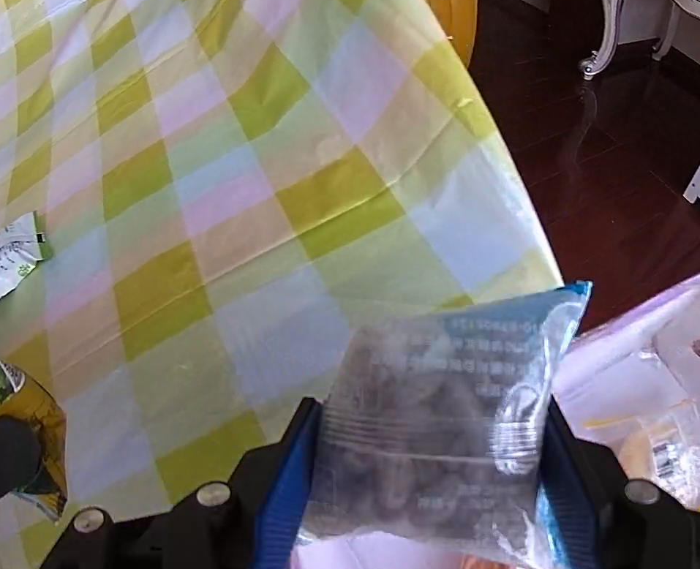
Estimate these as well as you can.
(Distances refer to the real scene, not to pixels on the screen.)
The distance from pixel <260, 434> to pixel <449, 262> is 12cm.
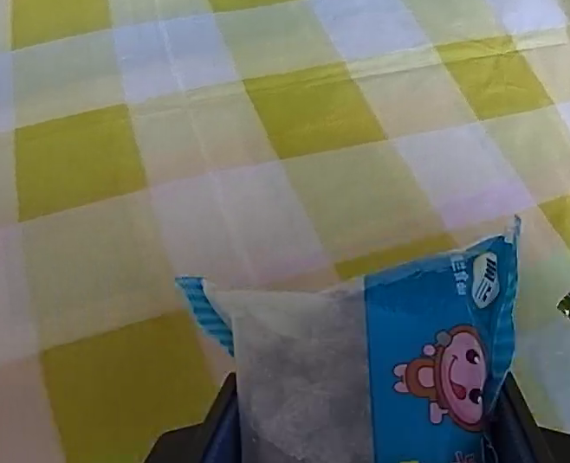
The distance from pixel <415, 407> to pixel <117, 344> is 12cm.
